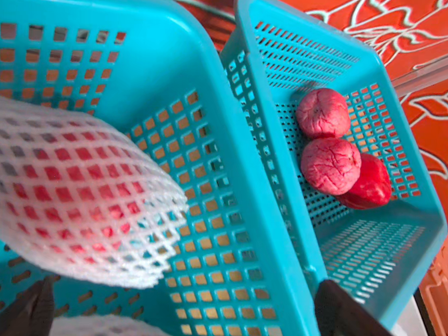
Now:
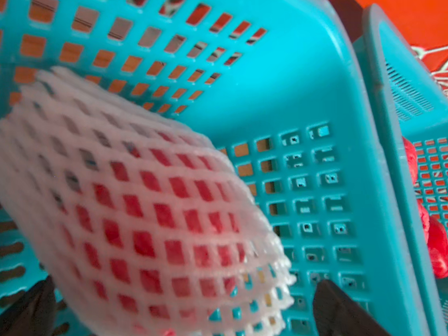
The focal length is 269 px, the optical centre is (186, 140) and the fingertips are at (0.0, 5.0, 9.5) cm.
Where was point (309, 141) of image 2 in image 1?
[188, 106]
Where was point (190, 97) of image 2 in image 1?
[96, 91]
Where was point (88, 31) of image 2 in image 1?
out of view
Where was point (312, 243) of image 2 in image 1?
[217, 176]
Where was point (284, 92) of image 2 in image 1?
[165, 72]
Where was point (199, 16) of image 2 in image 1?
[62, 35]
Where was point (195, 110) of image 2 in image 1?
[106, 99]
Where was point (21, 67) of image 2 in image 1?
out of view
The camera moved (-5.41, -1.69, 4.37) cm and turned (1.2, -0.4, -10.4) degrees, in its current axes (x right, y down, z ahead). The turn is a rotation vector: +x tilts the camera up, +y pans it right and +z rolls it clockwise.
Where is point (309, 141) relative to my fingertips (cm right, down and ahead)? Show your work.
In image 1: (188, 106)
Lens distortion: small
With the camera's turn undone = (188, 106) rotated by (-1.2, 0.4, 10.4) degrees = (195, 113)
Disparity in x = 195 - 309 = -114 px
Pixels from centre = 195 - 186 = 9 px
Depth = (focal length × move right - pixels from centre × move ahead) / disparity = (269 × (-5.41) - 9 × 4.37) / (-114) = (-1455.29 - 39.33) / (-114) = -1494.62 / (-114) = 13.1 cm
Right of the camera = (x - centre x) × depth / focal length = (309 - 186) × 13.1 / 269 = 6.0 cm
Down from the camera = (y - centre y) × depth / focal length = (141 - 140) × 13.1 / 269 = 0.0 cm
From the fingertips = (right, down, depth) - fingertips = (6.0, 0.0, 13.1) - (0.0, 5.0, 9.5) = (6.0, -5.0, 3.6) cm
Would closing now pinch that exact spot? no
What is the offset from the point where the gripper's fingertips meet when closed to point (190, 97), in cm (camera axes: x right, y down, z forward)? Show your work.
In image 1: (96, 91)
Lens distortion: small
With the camera's turn undone = (96, 91) rotated by (-1.2, 0.4, 10.4) degrees = (108, 82)
Disparity in x = 108 - 190 = -82 px
Pixels from centre = 108 - 186 = -78 px
Depth = (focal length × move right - pixels from centre × move ahead) / disparity = (269 × (-5.41) - (-78) × 4.37) / (-82) = (-1455.29 - (-340.86)) / (-82) = -1114.43 / (-82) = 13.6 cm
Right of the camera = (x - centre x) × depth / focal length = (190 - 186) × 13.6 / 269 = 0.2 cm
Down from the camera = (y - centre y) × depth / focal length = (97 - 140) × 13.6 / 269 = -2.2 cm
From the fingertips = (right, down, depth) - fingertips = (0.2, -2.2, 13.6) - (0.0, 5.0, 9.5) = (0.2, -7.2, 4.1) cm
Would closing now pinch that exact spot? no
